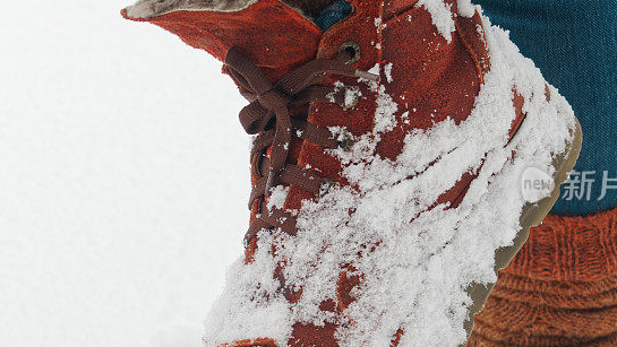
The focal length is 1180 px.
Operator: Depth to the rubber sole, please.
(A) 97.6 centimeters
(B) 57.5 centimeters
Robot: (B)
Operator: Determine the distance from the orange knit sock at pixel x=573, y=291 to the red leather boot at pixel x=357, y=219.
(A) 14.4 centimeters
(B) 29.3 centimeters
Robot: (A)
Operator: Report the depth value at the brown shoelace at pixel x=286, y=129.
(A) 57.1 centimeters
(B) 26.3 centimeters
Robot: (A)
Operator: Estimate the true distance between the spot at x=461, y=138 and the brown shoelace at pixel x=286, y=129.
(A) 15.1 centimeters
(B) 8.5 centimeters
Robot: (B)
